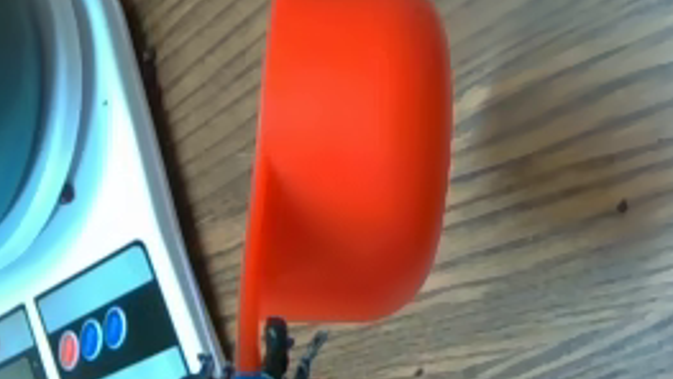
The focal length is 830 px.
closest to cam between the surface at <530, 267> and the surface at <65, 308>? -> the surface at <530, 267>
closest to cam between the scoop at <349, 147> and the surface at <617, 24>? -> the scoop at <349, 147>
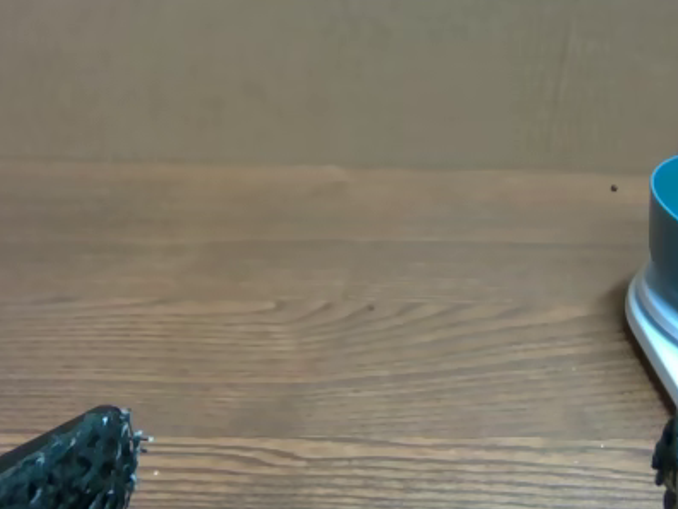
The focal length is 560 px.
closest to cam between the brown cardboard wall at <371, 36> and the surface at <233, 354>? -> the surface at <233, 354>
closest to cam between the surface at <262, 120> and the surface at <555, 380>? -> the surface at <555, 380>
